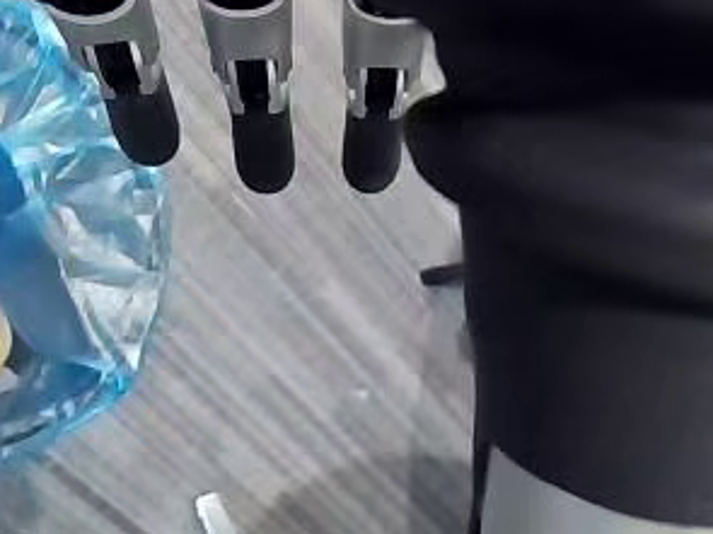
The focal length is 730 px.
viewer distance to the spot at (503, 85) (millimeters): 64
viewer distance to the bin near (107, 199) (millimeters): 414
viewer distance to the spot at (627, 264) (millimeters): 59
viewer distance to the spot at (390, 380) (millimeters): 838
